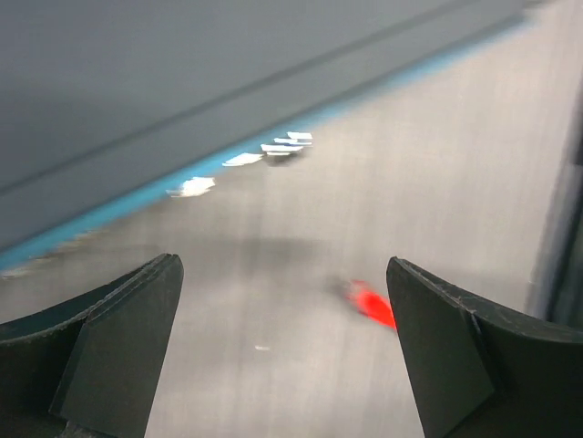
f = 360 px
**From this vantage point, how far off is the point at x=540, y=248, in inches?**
10 in.

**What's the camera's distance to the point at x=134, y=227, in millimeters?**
158 mm.

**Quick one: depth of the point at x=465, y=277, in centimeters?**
24 cm.

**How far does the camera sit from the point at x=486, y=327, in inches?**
3 in.

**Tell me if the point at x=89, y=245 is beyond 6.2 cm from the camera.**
Yes.

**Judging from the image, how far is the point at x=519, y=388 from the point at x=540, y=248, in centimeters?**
24 cm.

